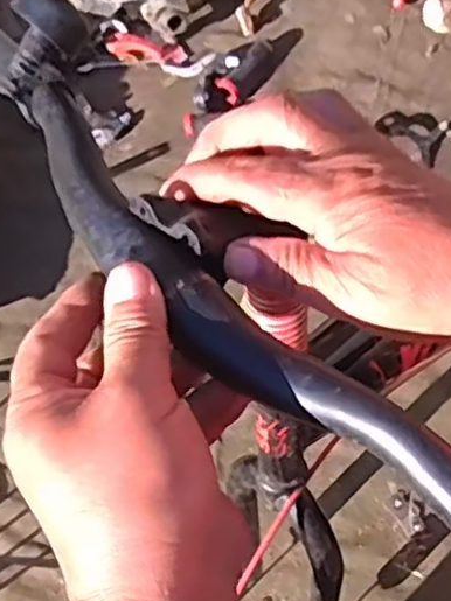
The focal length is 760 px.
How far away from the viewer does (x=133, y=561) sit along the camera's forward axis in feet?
0.780

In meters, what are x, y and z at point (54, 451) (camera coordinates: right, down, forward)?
(-0.058, 0.052, 0.260)

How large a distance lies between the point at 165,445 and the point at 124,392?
2.4 centimetres

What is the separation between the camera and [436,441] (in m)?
0.266

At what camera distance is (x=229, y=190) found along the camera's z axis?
0.327 metres

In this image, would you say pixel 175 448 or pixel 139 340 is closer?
pixel 175 448

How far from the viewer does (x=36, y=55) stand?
1.274ft

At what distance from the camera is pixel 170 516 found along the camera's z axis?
244 millimetres

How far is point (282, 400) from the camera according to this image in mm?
284

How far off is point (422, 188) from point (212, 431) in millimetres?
132

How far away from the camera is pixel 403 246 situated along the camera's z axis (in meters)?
0.293

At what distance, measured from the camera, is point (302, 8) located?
1.193 m

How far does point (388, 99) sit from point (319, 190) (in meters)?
0.843

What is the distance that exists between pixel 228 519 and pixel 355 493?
614mm

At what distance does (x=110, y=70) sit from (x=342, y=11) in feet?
1.127

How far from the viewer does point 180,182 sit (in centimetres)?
33.6

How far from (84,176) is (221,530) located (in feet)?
0.555

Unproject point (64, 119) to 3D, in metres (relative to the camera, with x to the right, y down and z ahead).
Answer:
(-0.072, -0.079, 0.379)

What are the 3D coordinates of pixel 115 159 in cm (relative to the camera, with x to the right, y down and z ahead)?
(-14.9, -18.6, 112.4)
